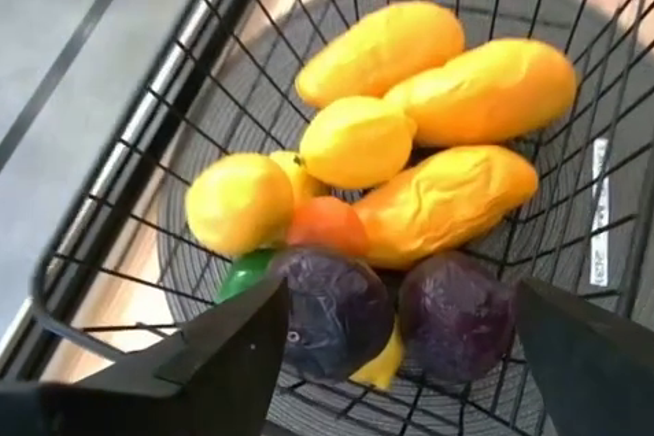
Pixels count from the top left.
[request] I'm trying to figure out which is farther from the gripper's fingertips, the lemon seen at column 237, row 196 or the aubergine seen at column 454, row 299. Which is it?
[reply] lemon
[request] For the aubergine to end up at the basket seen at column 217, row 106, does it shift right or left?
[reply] left
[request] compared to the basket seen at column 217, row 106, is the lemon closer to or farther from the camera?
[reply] closer
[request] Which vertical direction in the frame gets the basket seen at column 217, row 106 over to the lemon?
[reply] down
